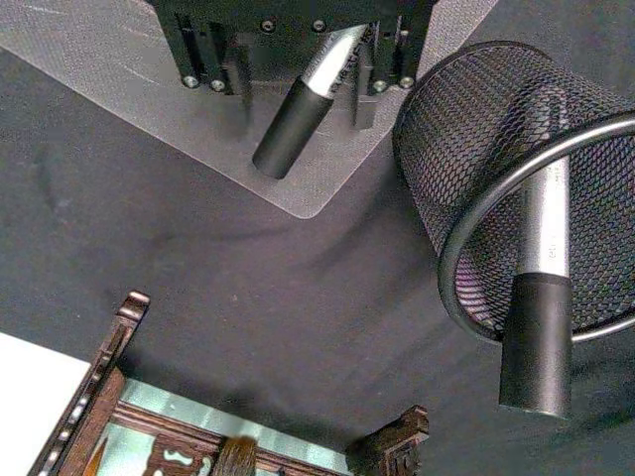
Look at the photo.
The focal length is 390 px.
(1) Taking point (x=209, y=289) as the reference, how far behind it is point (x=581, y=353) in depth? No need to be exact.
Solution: approximately 4 cm
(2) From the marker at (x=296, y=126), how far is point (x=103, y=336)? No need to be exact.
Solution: approximately 22 cm
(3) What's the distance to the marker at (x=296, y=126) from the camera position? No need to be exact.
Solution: approximately 17 cm
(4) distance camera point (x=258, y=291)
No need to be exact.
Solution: approximately 26 cm
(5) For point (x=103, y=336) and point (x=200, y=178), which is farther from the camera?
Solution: point (x=103, y=336)
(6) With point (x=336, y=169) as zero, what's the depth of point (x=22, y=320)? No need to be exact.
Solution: approximately 7 cm
